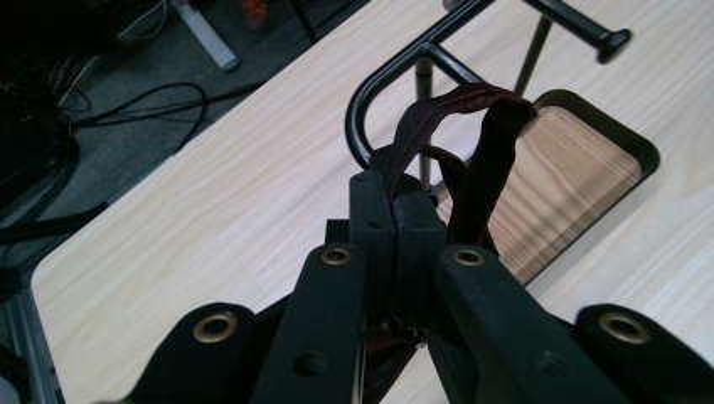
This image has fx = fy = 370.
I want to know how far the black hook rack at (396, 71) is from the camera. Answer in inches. 5.6 inches.
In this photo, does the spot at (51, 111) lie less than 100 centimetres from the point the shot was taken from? No.
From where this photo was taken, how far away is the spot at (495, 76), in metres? 0.353 metres.
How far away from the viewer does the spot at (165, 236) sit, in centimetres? 36.4 centimetres.
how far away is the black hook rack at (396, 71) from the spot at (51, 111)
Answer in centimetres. 167.5 centimetres.
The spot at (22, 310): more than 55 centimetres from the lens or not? Yes.
